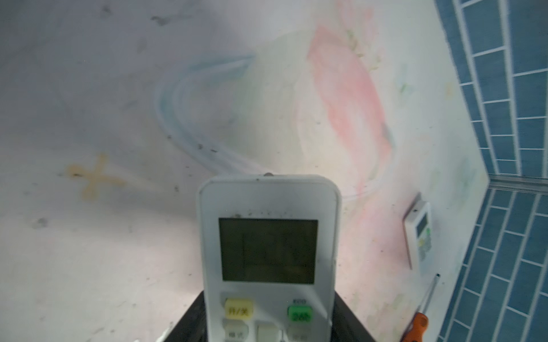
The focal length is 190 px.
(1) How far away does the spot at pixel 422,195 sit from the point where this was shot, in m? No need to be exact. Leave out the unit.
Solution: 0.33
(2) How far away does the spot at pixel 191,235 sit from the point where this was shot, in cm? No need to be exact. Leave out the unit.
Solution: 13
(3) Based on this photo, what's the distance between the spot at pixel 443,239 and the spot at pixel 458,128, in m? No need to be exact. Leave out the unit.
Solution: 0.22
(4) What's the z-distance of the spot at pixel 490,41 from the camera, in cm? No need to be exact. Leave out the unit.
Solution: 30
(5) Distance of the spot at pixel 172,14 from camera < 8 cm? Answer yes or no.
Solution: no
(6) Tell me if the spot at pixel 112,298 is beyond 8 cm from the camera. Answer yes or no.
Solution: yes
